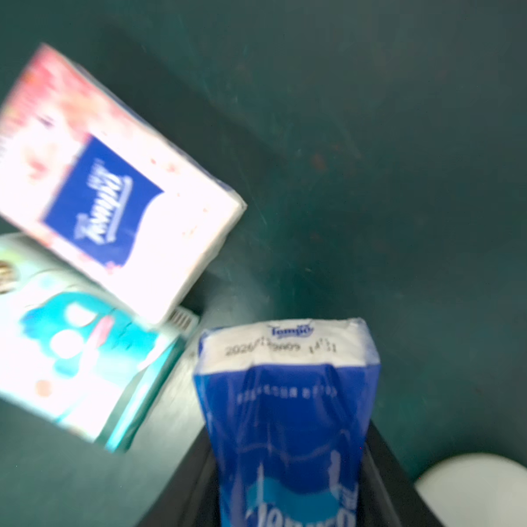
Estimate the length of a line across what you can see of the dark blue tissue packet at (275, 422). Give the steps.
Real size ≈ 3.6 cm
Opposite edges: (205, 422), (369, 422)
Apparent size = 369 − 205 = 164 px
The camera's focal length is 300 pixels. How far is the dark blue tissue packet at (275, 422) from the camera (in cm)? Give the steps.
Depth = focal length × real size / apparent size = 300 × 3.6 / 164 = 6.6 cm
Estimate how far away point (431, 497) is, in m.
0.144
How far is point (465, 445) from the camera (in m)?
0.156
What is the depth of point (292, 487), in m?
0.065
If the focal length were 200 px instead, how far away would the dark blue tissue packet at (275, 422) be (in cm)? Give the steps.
Depth = focal length × real size / apparent size = 200 × 3.6 / 164 = 4.4 cm
